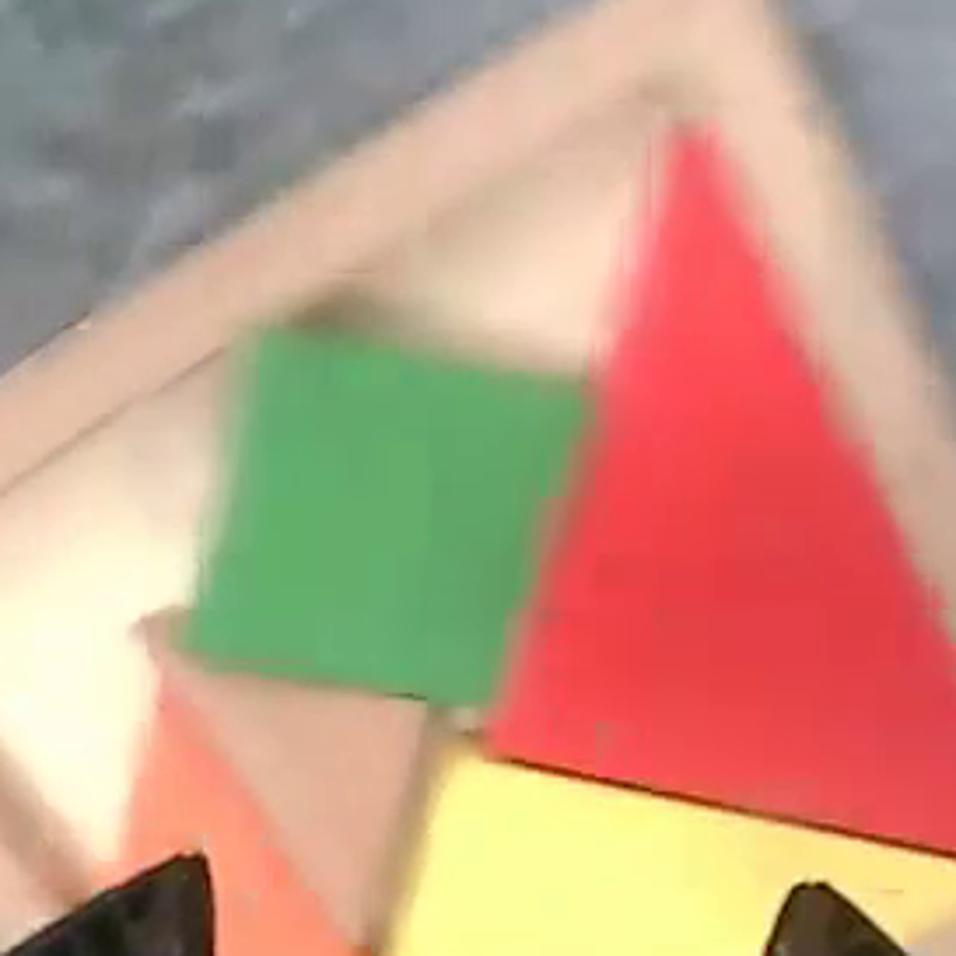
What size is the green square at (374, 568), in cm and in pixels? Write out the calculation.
True size ≈ 3.7 cm
Edges: (348, 684), (424, 356)
Size in pixels = √((424 − 348)² + (684 − 356)²) = 337 px
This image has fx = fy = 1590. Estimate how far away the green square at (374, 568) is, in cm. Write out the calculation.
Distance from the camera = focal length × true size ÷ size in pixels = 1590 × 3.7 ÷ 337 = 17.5 cm
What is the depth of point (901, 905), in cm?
18.4
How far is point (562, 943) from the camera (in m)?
0.186
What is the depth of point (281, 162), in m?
0.165
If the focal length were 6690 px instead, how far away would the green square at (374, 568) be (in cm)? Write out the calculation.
Distance from the camera = focal length × true size ÷ size in pixels = 6690 × 3.7 ÷ 337 = 73.5 cm
